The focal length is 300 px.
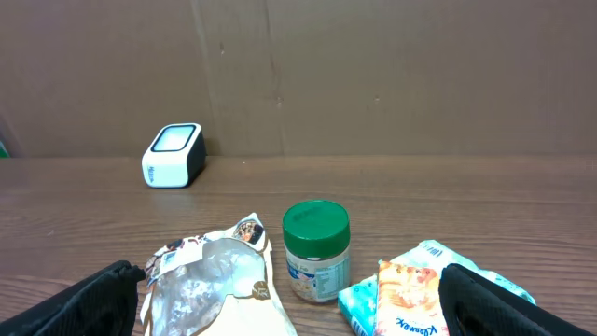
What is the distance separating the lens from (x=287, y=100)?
23.90 inches

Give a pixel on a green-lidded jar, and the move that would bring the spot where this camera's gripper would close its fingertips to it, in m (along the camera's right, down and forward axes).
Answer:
[316, 251], offset (0.019, 0.042, 0.181)

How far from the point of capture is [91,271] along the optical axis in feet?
1.245

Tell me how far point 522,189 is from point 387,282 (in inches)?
13.31

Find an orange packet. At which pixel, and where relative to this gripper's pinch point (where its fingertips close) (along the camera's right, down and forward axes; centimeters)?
[410, 294], offset (9.5, 7.0, 15.2)

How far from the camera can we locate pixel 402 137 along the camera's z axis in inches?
23.32

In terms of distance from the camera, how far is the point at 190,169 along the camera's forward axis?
564 mm

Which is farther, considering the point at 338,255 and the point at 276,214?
the point at 276,214

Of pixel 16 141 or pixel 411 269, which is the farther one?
pixel 16 141

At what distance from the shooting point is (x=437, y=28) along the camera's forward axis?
0.499 meters

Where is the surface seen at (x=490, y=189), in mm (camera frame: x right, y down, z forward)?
(303, 34, 468)

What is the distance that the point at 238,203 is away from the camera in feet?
1.625

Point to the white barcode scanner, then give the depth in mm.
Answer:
[174, 155], 547 mm

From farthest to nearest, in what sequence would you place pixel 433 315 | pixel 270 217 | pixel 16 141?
pixel 16 141
pixel 270 217
pixel 433 315

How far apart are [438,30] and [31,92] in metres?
0.928

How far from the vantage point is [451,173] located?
0.524 meters

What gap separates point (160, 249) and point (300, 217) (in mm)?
199

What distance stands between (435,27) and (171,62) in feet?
1.659

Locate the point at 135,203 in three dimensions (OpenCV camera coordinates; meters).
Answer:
(-0.281, 0.063, 0.529)

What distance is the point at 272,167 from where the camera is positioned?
2.004 ft
